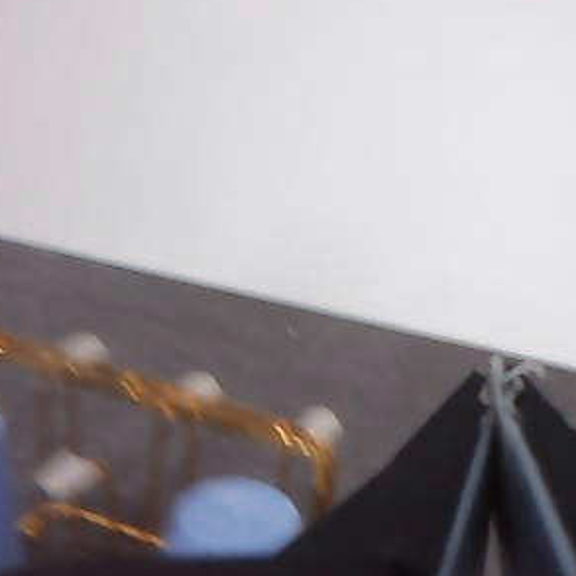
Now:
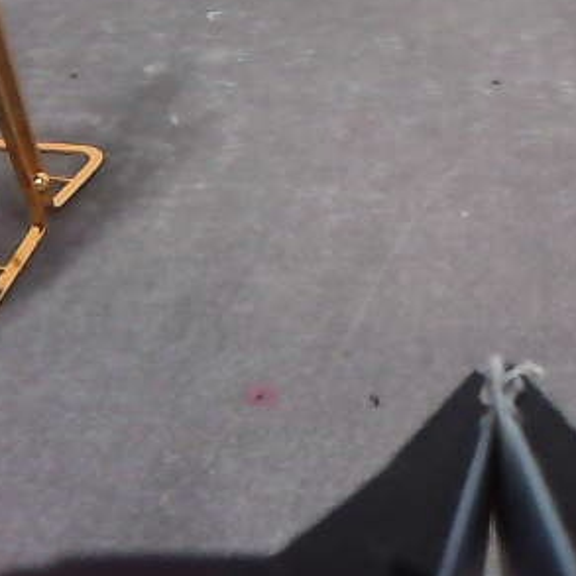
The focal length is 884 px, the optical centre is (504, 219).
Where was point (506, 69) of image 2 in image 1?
out of view
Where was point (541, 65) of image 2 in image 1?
out of view
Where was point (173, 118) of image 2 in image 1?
out of view
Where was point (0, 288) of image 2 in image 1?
out of view
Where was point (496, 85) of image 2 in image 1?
out of view
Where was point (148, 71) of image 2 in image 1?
hidden
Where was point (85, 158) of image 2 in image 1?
out of view
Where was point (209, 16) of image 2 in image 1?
hidden
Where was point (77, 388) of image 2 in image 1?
out of view
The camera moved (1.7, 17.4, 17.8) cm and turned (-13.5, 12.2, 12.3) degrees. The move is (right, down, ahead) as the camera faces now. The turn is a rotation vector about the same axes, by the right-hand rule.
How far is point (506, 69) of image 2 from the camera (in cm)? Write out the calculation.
Match in image 1: out of view, so can't triangulate
Depth: about 50.9 cm
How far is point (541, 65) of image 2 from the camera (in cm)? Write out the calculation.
Match in image 1: out of view, so can't triangulate
Depth: about 51.7 cm
